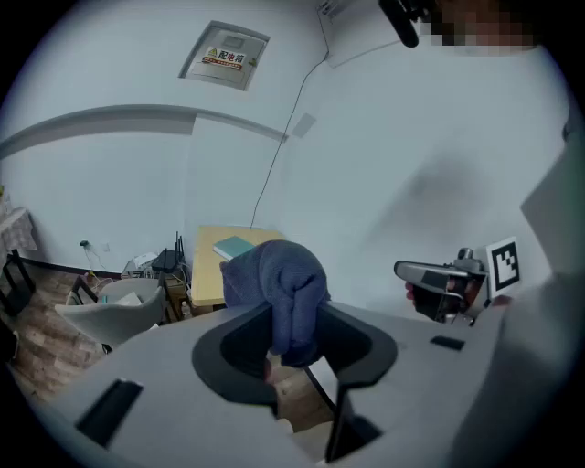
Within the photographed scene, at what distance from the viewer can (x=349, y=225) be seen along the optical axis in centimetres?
61.3

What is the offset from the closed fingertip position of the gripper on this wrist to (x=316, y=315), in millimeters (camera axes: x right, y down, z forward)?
(9, 4, -23)

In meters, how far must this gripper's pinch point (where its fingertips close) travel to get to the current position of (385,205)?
0.530

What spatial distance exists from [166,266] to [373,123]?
1.582 meters

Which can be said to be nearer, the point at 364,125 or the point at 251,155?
the point at 364,125

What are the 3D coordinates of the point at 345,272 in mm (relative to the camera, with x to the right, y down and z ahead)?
(247, 185, 614)

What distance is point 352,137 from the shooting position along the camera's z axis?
0.596m

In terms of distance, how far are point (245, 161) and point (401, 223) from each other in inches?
40.45

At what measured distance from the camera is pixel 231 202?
1.019 m

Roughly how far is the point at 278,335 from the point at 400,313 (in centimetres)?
55.0

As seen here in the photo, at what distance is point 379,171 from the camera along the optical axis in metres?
0.487

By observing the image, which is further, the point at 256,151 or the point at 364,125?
the point at 256,151

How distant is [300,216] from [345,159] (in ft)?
1.512

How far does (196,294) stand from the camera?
0.399 meters

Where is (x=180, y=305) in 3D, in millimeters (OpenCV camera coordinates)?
(-1021, 658, 967)

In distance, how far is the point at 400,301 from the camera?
393 mm

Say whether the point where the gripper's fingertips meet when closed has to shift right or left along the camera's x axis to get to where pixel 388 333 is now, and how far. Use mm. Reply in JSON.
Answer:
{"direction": "right", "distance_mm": 36}

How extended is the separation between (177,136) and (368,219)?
131.6cm

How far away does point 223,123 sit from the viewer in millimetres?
732

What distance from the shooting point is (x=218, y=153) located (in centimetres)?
81.5

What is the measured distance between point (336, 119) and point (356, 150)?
30.8 centimetres

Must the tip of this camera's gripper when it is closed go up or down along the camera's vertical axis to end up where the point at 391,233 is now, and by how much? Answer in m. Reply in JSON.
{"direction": "up", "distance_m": 0.054}

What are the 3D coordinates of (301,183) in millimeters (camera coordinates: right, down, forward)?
(62, -364, 956)

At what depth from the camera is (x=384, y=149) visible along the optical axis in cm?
46.0

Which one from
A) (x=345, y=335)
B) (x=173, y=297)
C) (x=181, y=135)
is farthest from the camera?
(x=173, y=297)

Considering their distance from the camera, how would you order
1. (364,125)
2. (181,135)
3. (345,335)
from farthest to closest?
1. (181,135)
2. (364,125)
3. (345,335)

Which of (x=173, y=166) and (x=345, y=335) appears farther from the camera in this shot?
(x=173, y=166)
